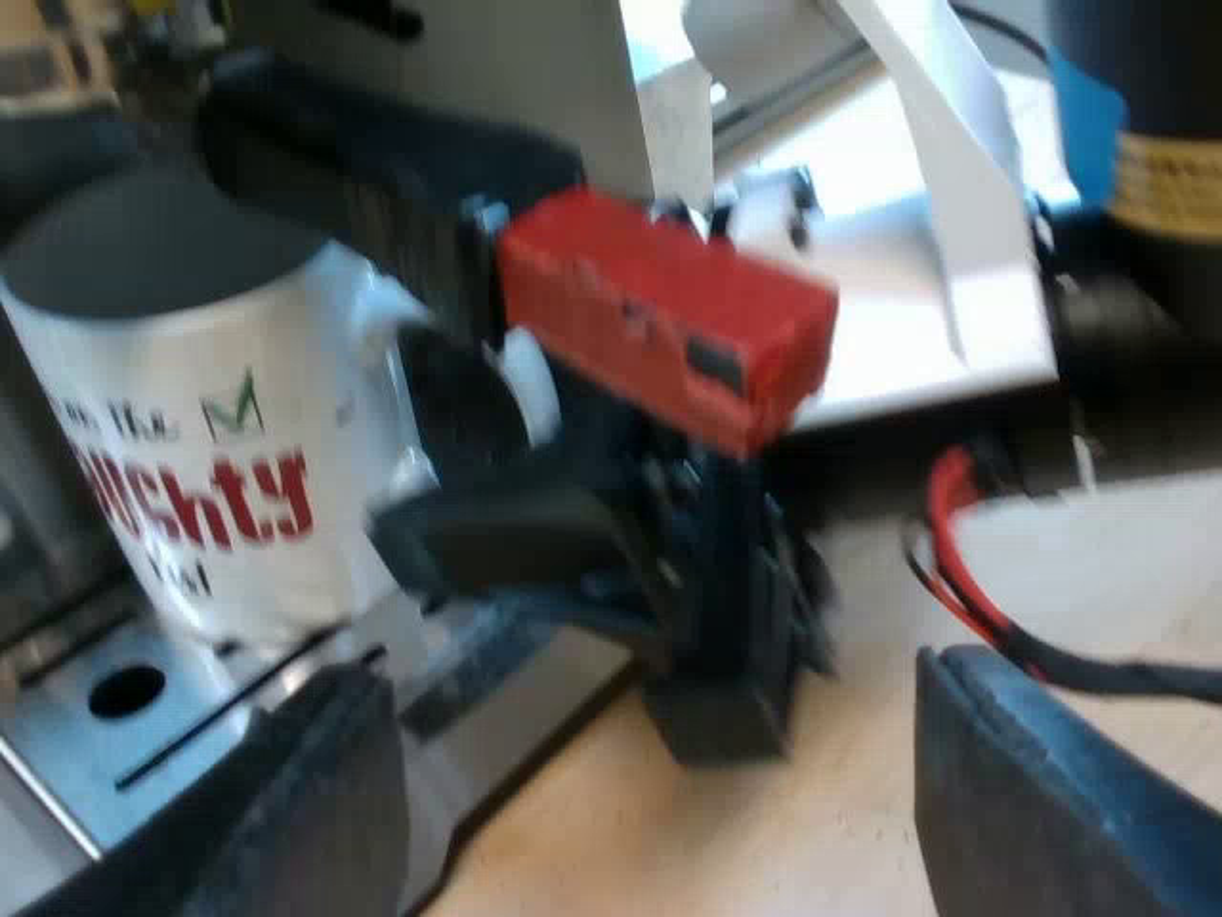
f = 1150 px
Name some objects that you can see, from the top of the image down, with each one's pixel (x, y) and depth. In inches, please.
white metal bracket: [963, 134]; 7.0 in
white mug: [226, 383]; 9.7 in

